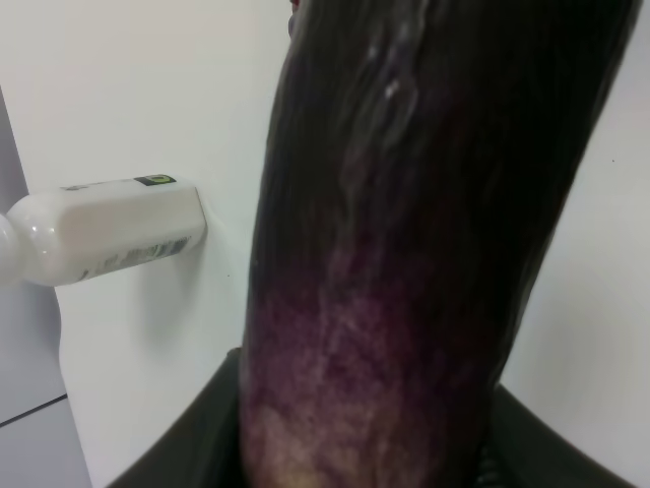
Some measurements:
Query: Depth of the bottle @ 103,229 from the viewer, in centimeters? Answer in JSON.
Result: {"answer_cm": 34.5}
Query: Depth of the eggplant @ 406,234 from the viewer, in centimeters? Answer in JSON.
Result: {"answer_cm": 6.9}
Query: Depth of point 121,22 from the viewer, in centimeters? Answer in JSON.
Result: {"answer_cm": 41.5}
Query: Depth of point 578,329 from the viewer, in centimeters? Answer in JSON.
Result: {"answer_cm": 29.4}
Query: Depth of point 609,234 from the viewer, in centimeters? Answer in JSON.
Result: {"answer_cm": 27.8}
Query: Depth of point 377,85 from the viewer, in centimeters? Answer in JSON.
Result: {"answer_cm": 6.6}
